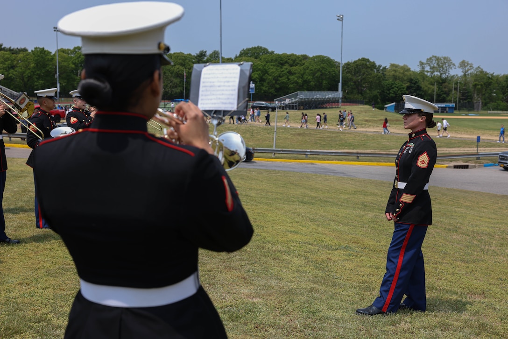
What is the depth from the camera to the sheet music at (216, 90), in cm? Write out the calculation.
Edge pixels: (218, 64), (219, 110)
Real size across the view: about 20.1 cm
Size in the image = sqrt((219 - 218)^2 + (110 - 64)^2) = 46 px
Focal length: about 500 px
Depth = focal length * real size / size in the image = 500 * 20.1 / 46 = 218.5 cm
